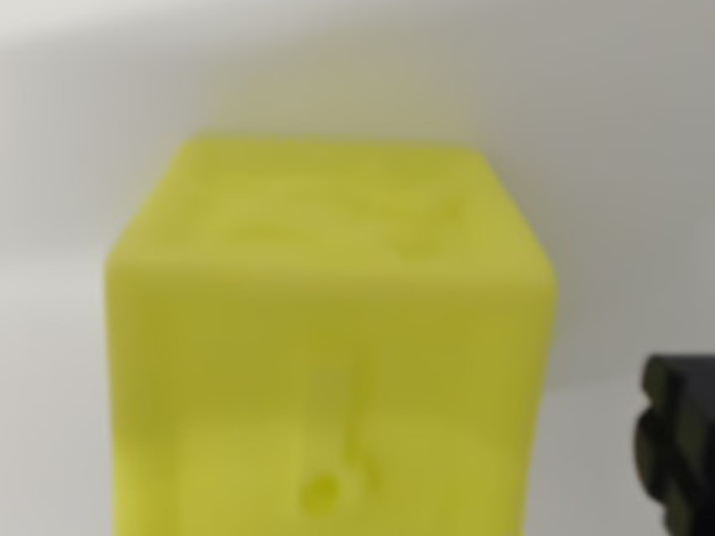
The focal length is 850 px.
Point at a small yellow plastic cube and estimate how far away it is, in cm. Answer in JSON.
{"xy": [332, 309], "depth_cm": 9.9}
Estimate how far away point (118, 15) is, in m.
0.141
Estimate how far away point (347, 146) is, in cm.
14.5
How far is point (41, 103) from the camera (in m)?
0.146
